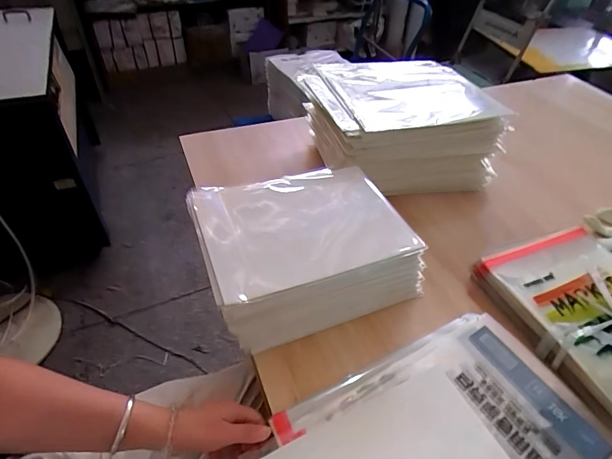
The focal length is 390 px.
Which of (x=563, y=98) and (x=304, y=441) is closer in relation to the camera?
(x=304, y=441)

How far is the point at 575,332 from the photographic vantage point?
1.618 feet

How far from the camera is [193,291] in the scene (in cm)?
154.6

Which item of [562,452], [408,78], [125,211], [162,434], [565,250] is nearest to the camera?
[162,434]

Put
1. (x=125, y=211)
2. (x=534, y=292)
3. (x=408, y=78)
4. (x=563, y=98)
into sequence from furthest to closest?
(x=125, y=211) > (x=563, y=98) > (x=408, y=78) > (x=534, y=292)

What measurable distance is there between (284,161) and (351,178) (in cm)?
33.1

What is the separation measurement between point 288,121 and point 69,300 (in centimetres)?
112.7

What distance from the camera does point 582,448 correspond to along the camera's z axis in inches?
17.11

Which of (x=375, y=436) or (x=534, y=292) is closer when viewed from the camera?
(x=375, y=436)

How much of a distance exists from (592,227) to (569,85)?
535 mm

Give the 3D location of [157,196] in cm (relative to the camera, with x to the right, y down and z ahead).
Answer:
(-78.0, -17.0, 202.8)

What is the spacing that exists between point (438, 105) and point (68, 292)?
146.3cm

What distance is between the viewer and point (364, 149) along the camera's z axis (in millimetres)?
652

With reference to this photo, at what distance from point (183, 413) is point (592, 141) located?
1150 millimetres

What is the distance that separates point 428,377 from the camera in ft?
1.607

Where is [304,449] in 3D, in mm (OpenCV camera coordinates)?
(-1, 245, 427)

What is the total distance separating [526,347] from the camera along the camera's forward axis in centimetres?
52.0

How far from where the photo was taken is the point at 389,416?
17.91 inches

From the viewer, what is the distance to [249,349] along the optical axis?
0.491m

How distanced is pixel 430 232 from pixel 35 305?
4.734 feet

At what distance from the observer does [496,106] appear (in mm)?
725

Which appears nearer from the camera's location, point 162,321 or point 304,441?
point 304,441

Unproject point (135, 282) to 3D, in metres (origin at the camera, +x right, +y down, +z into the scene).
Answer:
(-0.683, 0.213, 1.544)
